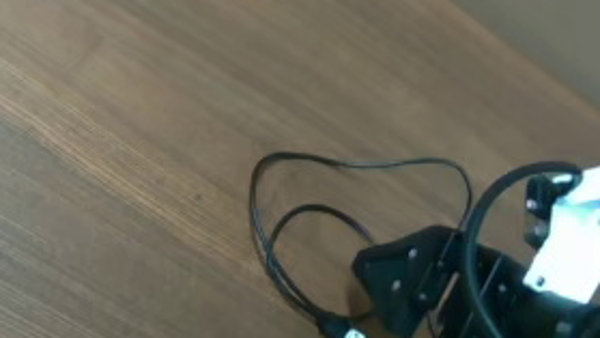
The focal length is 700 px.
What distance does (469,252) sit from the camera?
0.405 metres

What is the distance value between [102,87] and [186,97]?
6.3cm

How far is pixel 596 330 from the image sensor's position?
0.378 m

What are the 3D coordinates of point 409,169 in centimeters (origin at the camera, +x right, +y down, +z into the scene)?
(8.4, 0.1, 58.7)

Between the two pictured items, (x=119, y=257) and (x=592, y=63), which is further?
(x=592, y=63)

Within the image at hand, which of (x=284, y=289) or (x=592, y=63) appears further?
(x=592, y=63)

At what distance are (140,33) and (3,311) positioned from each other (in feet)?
0.764

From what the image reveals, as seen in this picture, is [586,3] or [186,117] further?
[586,3]

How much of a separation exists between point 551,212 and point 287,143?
188 mm

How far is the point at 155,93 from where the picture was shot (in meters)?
0.489

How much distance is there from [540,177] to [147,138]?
245mm

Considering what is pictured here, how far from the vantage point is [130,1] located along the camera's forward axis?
1.688 feet

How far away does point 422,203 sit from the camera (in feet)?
1.893

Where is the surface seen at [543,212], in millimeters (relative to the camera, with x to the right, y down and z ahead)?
(137, 26, 435)

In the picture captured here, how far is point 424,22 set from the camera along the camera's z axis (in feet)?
2.244

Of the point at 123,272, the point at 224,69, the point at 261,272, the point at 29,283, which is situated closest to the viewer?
the point at 29,283

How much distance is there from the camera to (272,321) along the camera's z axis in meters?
0.456

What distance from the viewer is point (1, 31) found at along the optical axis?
445 mm

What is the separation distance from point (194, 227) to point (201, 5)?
19.0 centimetres

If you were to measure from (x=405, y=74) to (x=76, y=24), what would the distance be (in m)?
0.291

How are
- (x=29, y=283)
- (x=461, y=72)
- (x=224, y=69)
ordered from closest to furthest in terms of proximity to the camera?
1. (x=29, y=283)
2. (x=224, y=69)
3. (x=461, y=72)

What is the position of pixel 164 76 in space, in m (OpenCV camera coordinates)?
(-0.098, -0.067, 0.499)

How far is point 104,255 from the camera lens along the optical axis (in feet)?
1.359
